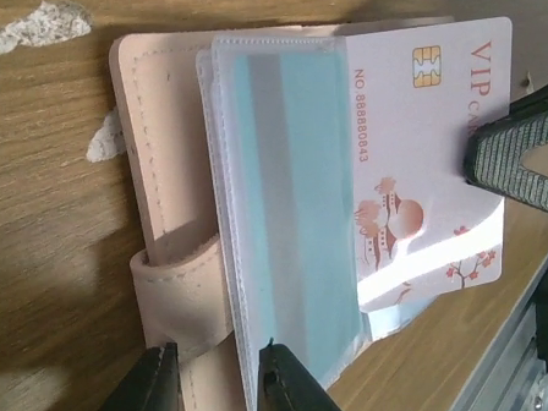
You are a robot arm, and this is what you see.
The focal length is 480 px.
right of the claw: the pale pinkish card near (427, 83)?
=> Yes
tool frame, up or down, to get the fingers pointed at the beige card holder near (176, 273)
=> The gripper should go up.
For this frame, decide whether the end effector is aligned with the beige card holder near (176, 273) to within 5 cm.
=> Yes
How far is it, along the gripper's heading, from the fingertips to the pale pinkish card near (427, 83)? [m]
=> Approx. 0.071 m.
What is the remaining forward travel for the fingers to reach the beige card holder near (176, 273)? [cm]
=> Roughly 0.6 cm ahead of the tips.
